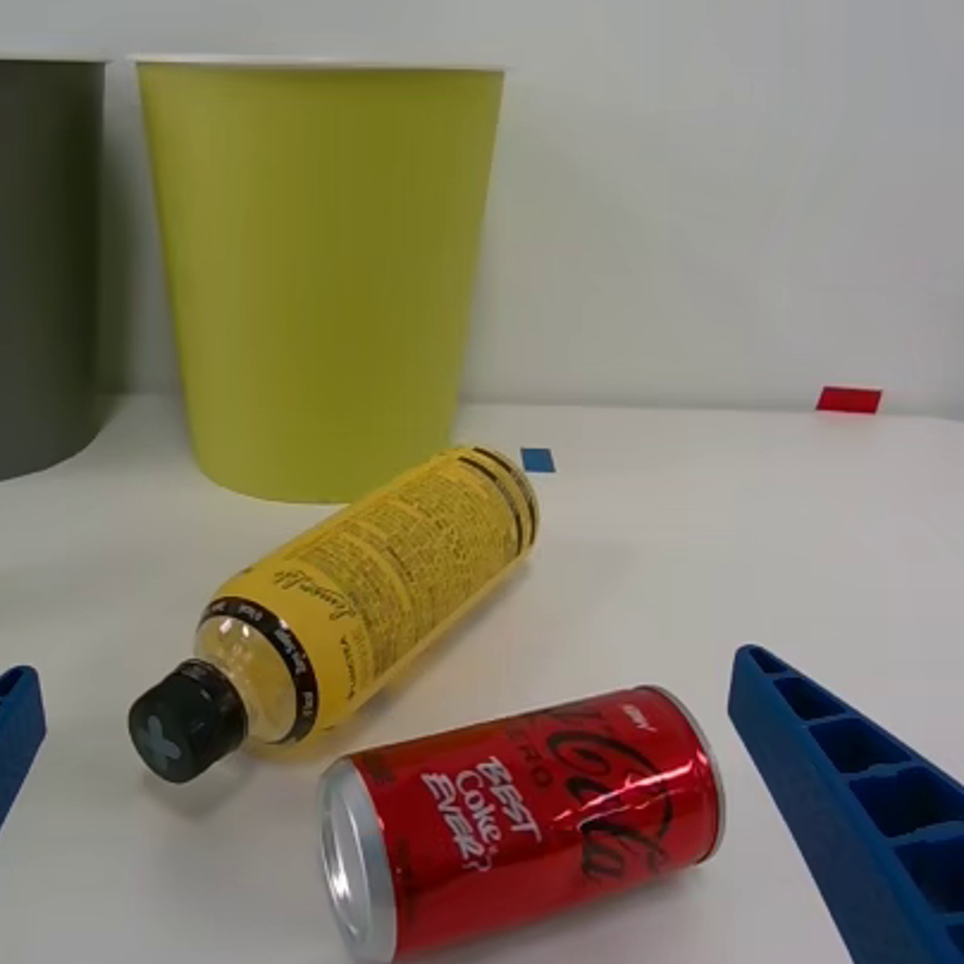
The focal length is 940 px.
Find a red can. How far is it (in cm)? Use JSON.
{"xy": [521, 822], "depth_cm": 24.0}
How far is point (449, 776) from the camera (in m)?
0.244
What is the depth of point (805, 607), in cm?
42.8
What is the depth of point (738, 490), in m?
0.545
